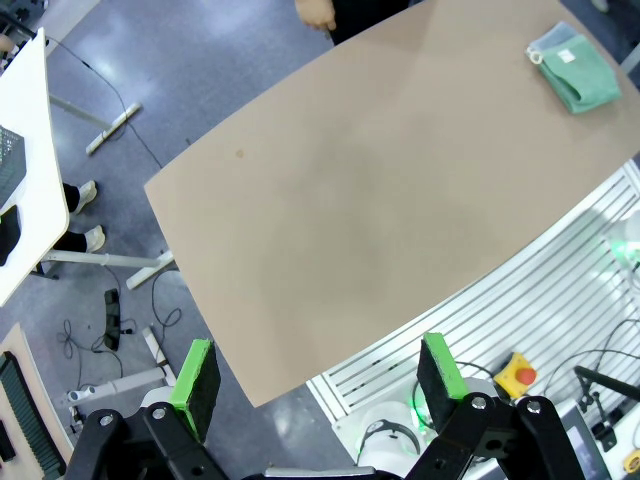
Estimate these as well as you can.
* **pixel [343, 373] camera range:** 82.1 cm.
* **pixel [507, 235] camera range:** 64.5 cm.
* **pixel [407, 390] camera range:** 78.2 cm.
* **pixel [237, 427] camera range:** 164.5 cm.
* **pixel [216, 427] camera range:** 166.7 cm.
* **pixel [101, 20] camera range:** 222.7 cm.
